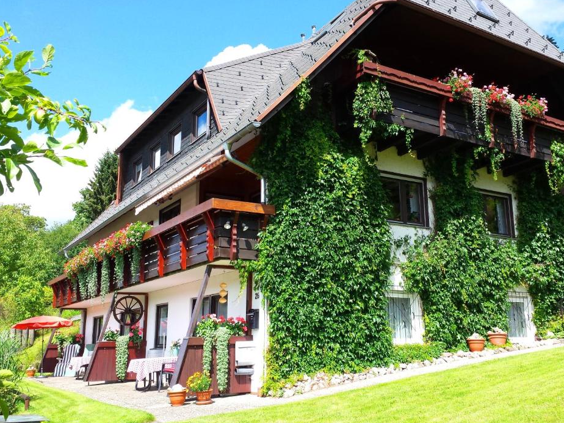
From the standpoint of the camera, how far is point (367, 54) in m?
13.8

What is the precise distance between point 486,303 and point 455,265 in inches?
58.9

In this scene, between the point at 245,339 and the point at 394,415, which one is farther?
the point at 245,339

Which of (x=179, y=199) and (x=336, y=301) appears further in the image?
(x=179, y=199)

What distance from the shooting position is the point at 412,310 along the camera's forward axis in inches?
589

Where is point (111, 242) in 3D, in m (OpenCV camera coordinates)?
(-5.22, 0.95, 17.55)

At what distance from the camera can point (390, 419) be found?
8276 mm

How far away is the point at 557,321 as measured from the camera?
16714 millimetres

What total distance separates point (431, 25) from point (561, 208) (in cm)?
770

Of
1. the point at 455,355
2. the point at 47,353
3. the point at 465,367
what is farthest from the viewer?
the point at 47,353

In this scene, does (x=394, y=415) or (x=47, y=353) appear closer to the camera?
(x=394, y=415)

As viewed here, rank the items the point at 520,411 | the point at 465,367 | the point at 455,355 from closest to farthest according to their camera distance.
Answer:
1. the point at 520,411
2. the point at 465,367
3. the point at 455,355

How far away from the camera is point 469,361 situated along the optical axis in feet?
43.6

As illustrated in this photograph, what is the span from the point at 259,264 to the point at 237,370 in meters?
2.41

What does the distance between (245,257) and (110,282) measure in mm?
7823

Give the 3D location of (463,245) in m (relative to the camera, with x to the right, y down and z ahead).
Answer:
(5.02, 0.93, 15.64)

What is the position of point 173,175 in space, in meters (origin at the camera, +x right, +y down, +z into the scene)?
(-3.11, -1.04, 16.43)

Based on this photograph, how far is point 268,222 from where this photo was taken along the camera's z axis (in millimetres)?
13353

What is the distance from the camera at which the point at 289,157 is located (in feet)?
44.7

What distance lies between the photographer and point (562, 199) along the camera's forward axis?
18209 mm

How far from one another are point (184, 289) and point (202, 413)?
7720 millimetres

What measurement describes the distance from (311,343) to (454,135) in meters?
6.38

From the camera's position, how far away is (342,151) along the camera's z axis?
1421cm
